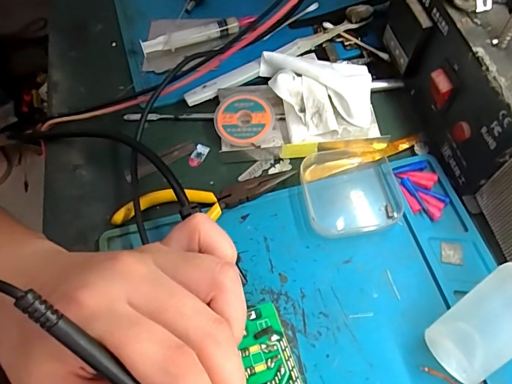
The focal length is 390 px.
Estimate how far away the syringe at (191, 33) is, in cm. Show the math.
Opposite edges: (141, 49), (256, 18)
Real span ≈ 10.6 cm
Span in the image = √((256 − 141)² + (49 − 18)²) = 119 px
Depth = focal length × real span ÷ span in the image = 390 × 10.6 ÷ 119 = 34.7 cm
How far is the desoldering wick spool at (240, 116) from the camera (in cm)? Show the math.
Opposite edges: (214, 119), (274, 119)
Real span ≈ 4.7 cm
Span in the image = 274 − 214 = 60 px
Depth = focal length × real span ÷ span in the image = 390 × 4.7 ÷ 60 = 30.6 cm
